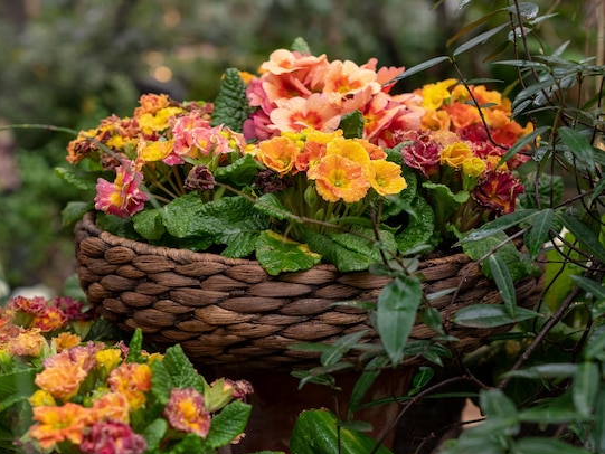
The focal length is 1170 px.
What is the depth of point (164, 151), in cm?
94.2
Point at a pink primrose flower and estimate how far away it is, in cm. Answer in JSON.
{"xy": [112, 442], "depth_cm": 75.2}
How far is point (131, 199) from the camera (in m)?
0.939
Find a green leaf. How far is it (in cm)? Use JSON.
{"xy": [397, 314], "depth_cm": 73.8}
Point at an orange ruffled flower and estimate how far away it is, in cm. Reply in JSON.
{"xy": [339, 179], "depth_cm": 87.4}
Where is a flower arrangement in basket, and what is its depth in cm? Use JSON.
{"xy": [302, 210], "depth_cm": 92.6}
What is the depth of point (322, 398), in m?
0.967
